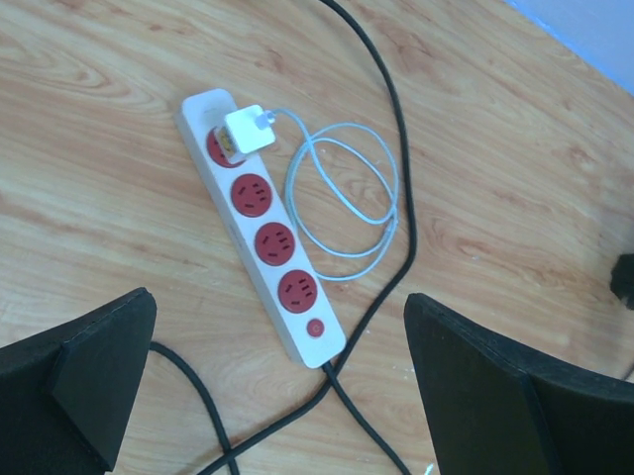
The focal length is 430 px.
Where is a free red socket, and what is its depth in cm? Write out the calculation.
Pixel: (296, 287)
Edge pixels: (298, 270), (298, 313)
Apparent span = 313 - 270 = 43 px
Real span ≈ 3.6 cm
Distance from the camera = focal length · real span / apparent span = 430 · 3.6 / 43 = 36.0 cm
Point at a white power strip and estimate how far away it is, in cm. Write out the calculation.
Pixel: (244, 192)
Edge pixels: (196, 95), (324, 361)
Apparent span = √((324 - 196)² + (361 - 95)²) = 295 px
Real span ≈ 24.8 cm
Distance from the camera = focal length · real span / apparent span = 430 · 24.8 / 295 = 36.1 cm
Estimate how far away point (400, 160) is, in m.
0.461
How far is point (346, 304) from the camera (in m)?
0.415
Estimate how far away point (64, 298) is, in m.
0.319
